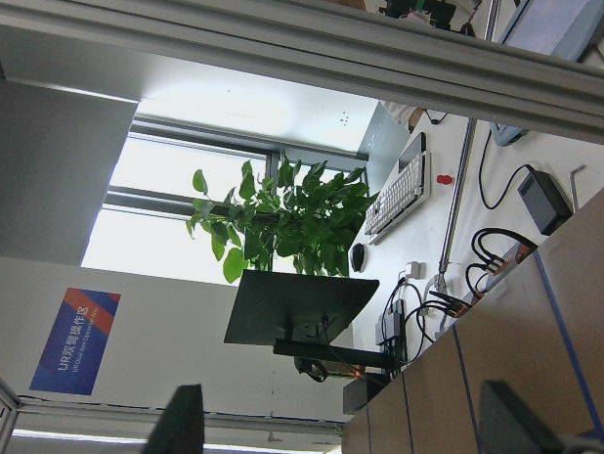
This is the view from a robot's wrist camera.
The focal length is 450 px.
camera to the spot at (312, 198) distance pls
Report lengths in m. Number only.
Answer:
3.115
Tell me the distance from the viewpoint to the spot at (527, 122). Report lengths in m. Number only.
Answer:
0.420
distance camera the spot at (25, 416)
Report lengths in m. Number only.
Answer:
1.201
If I drew a straight line from the spot at (25, 416) to the spot at (559, 159), how long would it be (m)? Number only.
Answer:
1.378
Can you see whether the spot at (559, 159) or the spot at (429, 401) is farther from the camera?
Answer:
spot at (429, 401)
Distance of the spot at (487, 65) from the lens (m)? Number only.
Answer:
0.377
